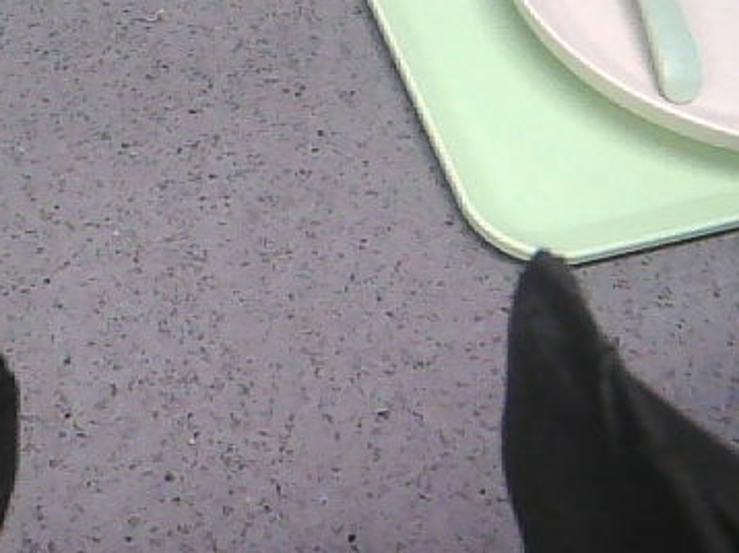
Query: Work out how far the surface at (384, 302) is from the camera's viewpoint. A rough figure will do.
Result: 0.37 meters
Query: What distance is the surface at (129, 124) from the camera at? A rough figure will do.
Result: 0.40 meters
Query: How far does the camera sit from the surface at (290, 194)? A rough figure will do.
Result: 0.39 meters
Query: Depth estimate for the surface at (349, 54), please. A rough figure will do.
Result: 0.43 meters
Query: Find the depth of the surface at (374, 71). A rough figure will do.
Result: 0.42 meters
